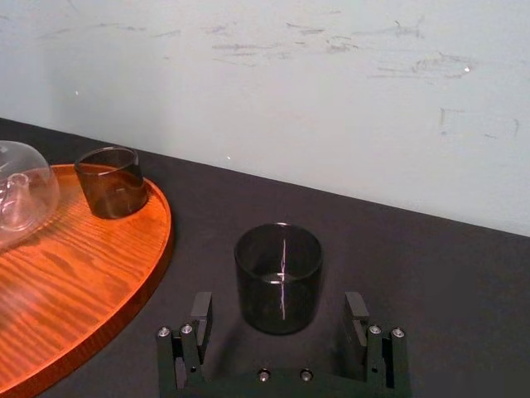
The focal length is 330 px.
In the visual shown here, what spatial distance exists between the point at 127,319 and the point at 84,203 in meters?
0.206

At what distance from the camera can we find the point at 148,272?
0.281 meters

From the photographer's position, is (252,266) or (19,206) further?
(19,206)

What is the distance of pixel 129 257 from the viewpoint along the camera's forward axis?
0.317 metres

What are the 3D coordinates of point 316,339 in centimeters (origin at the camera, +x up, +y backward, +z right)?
(-10.3, -24.8, 3.7)

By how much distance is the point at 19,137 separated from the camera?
602 mm

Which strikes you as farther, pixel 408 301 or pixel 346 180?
pixel 346 180

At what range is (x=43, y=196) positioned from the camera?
338mm

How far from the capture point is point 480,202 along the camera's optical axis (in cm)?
36.0

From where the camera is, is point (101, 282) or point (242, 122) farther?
point (242, 122)

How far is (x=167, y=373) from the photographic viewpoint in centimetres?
13.8

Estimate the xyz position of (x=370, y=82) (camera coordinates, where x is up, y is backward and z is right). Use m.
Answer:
(0.130, -0.348, 0.111)

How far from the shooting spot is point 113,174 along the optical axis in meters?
0.346

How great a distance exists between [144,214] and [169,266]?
0.314ft

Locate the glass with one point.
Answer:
(279,277)

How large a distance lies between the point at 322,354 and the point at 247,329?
0.060 meters

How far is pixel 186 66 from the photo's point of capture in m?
0.435

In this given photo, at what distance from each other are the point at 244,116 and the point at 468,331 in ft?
1.115
